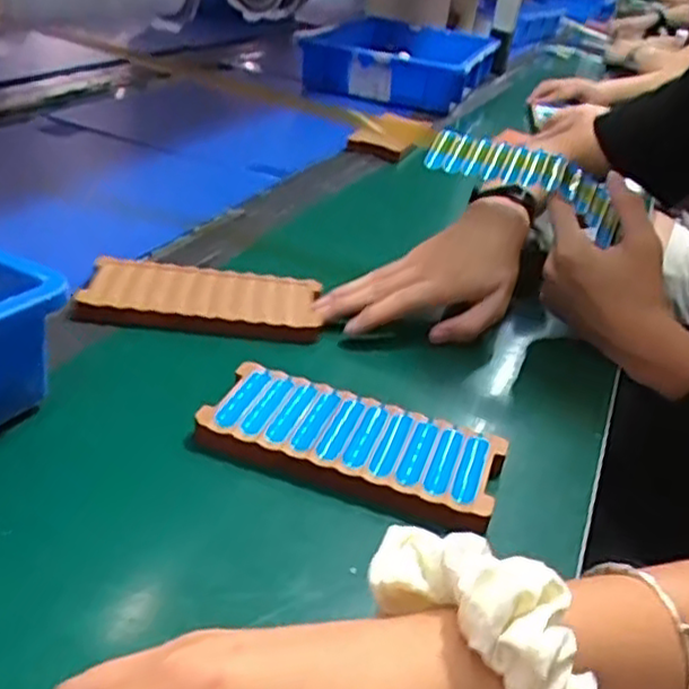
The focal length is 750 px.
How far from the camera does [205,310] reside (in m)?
0.55

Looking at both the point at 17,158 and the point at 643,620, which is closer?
the point at 643,620

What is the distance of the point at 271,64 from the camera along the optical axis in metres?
1.23

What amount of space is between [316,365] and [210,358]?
0.08 metres

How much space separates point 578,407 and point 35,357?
0.37 meters

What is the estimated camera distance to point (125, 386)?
508mm

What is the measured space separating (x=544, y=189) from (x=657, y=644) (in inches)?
15.67

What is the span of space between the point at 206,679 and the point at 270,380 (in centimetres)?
28.1

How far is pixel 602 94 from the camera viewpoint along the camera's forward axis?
47.69 inches

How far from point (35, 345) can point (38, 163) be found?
2.635 feet

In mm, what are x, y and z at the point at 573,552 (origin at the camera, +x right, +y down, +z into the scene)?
(136, 124, 444)

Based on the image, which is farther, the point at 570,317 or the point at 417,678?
the point at 570,317

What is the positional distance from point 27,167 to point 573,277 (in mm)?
883

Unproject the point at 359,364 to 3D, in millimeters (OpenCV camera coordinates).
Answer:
(12, 15, 565)

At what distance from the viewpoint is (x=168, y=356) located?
52.6cm

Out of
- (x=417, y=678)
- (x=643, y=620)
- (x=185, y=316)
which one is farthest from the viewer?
(x=185, y=316)

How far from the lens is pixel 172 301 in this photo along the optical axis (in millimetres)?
541

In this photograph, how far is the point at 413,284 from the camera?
21.67 inches

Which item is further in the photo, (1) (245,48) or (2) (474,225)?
(1) (245,48)

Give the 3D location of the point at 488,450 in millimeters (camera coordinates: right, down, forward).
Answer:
(86, 63, 445)

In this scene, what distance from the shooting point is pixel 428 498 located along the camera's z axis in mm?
405

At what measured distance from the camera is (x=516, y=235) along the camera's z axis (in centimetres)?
60.8

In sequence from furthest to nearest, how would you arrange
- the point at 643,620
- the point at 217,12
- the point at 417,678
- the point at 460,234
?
1. the point at 217,12
2. the point at 460,234
3. the point at 643,620
4. the point at 417,678
